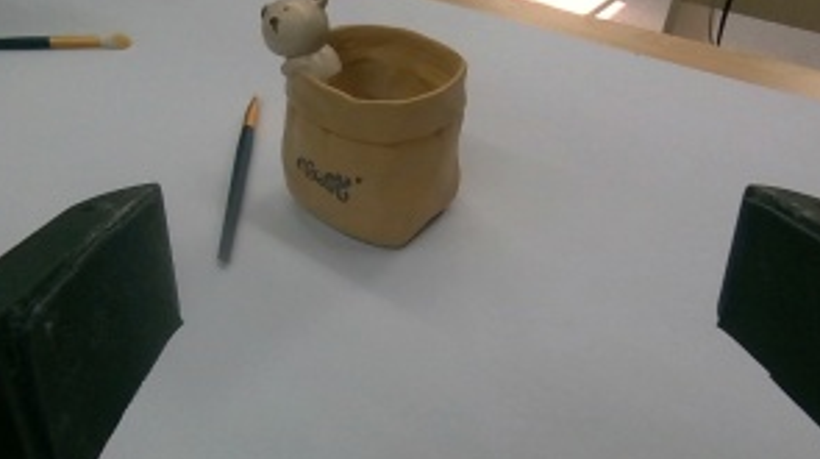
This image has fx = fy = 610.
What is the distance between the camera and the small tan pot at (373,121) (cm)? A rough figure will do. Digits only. 24
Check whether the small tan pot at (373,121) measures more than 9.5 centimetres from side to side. No.
